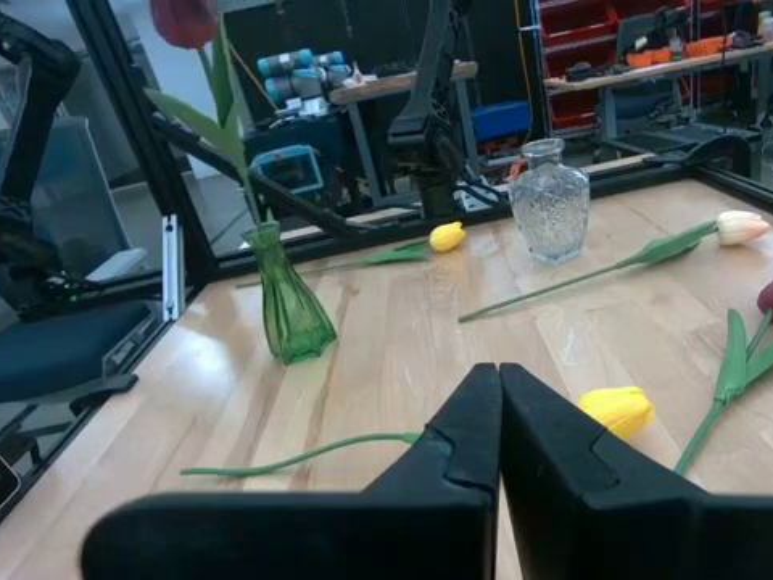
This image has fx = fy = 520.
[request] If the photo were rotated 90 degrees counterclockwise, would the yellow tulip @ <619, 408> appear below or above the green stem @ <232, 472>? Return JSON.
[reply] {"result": "above"}
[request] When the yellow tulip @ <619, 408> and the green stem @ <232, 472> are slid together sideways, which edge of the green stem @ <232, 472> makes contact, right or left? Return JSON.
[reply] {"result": "right"}
